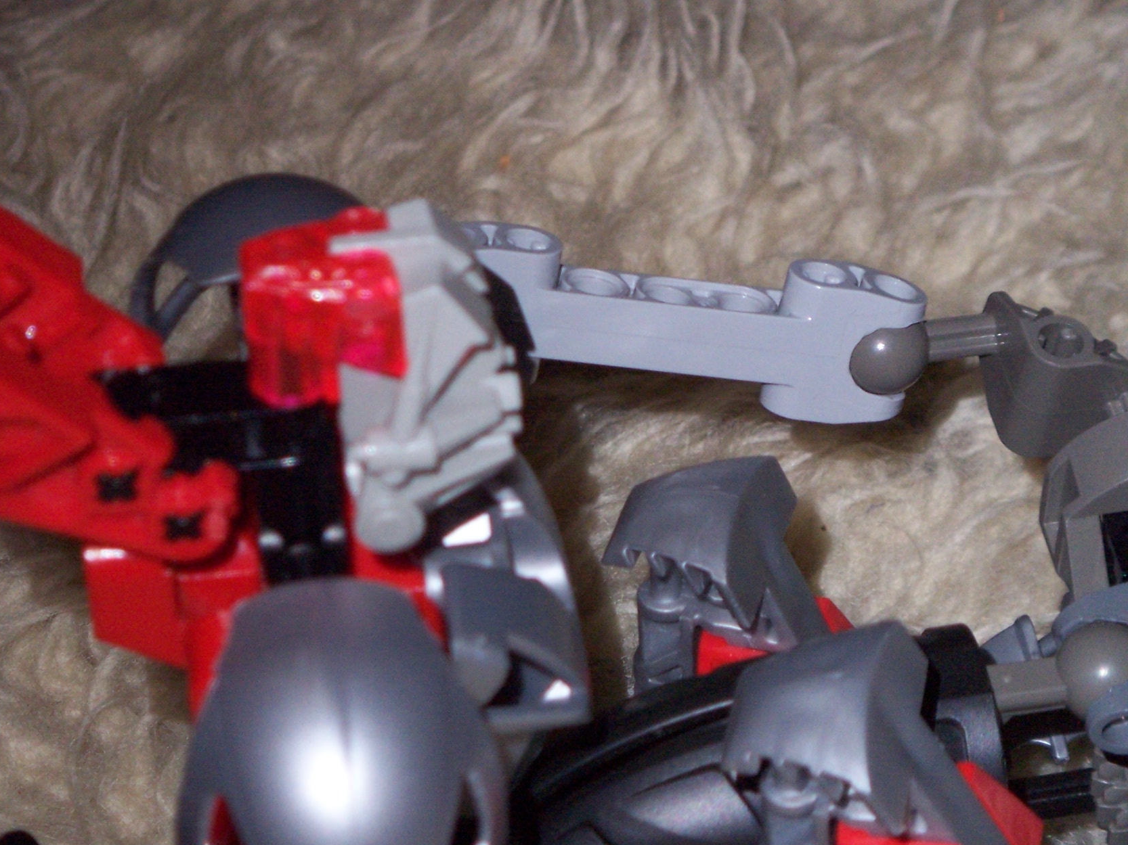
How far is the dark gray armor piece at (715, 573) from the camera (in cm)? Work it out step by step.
Endpoints: (722, 459), (772, 652)
True size ≈ 2.1 cm
Apparent size = √((772 - 722)² + (652 - 459)²) = 199 px
Focal length ≈ 4670 px
Depth = focal length × true size / apparent size = 4670 × 2.1 / 199 = 49.3 cm
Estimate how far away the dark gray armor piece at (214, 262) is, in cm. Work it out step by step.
Endpoints: (130, 315), (324, 181)
True size ≈ 2.2 cm
Apparent size = √((324 - 130)² + (315 - 181)²) = 236 px
Depth = focal length × true size / apparent size = 4670 × 2.2 / 236 = 43.5 cm
